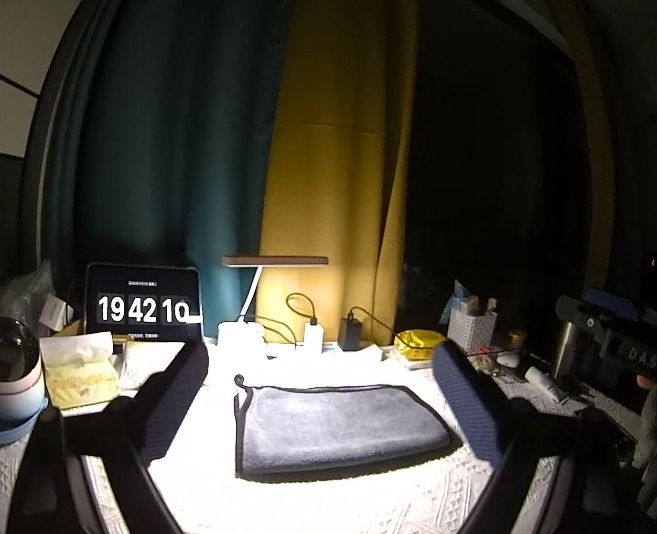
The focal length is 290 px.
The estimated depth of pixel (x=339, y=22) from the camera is 18.9 inches.
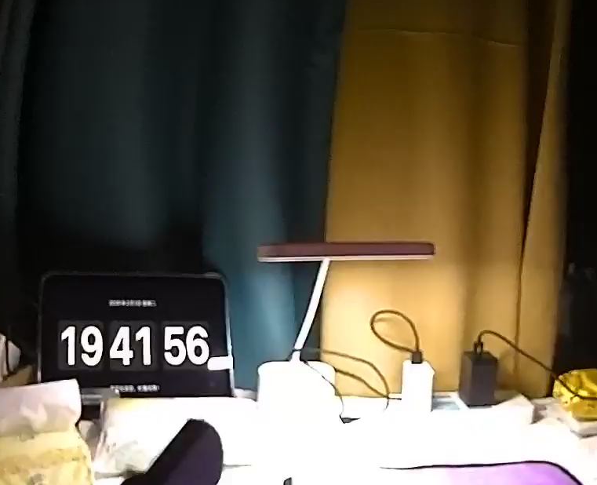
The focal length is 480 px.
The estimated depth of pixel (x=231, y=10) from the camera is 21.6 inches.
